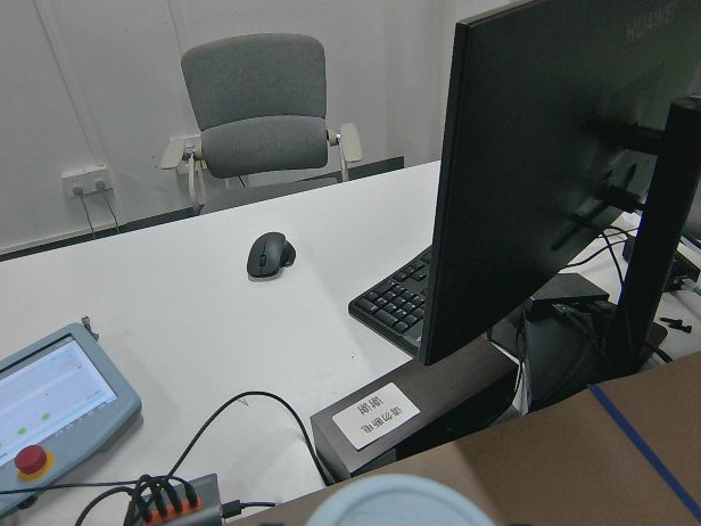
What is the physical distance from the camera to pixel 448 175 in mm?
372

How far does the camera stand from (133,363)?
0.729 metres

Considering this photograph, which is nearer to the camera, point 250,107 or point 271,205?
point 271,205

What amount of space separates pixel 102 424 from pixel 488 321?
1.488 feet

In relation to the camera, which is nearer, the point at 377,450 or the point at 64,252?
the point at 377,450

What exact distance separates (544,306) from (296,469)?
1.201 feet

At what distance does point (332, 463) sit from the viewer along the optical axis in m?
0.540

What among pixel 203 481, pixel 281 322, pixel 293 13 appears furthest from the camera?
pixel 293 13

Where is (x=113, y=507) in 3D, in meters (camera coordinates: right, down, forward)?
(-0.253, 0.260, 0.560)

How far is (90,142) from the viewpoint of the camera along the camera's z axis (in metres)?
2.045

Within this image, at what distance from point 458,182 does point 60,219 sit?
2.198 meters

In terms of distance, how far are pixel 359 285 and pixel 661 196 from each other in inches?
17.22

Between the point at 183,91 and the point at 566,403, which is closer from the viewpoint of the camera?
the point at 566,403

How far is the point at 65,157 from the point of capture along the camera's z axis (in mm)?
2041

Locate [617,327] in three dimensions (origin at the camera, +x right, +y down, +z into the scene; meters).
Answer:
(0.316, 0.076, 0.624)

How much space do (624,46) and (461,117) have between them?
21.3 centimetres

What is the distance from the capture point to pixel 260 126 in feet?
5.613

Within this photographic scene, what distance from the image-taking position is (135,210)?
225.6 centimetres

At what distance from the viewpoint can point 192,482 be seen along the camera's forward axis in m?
0.559

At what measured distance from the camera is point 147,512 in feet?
1.668

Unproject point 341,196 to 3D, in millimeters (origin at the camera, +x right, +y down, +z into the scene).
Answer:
(-17, -133, 1046)

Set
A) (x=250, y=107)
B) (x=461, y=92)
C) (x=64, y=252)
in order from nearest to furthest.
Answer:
(x=461, y=92)
(x=64, y=252)
(x=250, y=107)

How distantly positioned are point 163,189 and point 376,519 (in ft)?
7.434
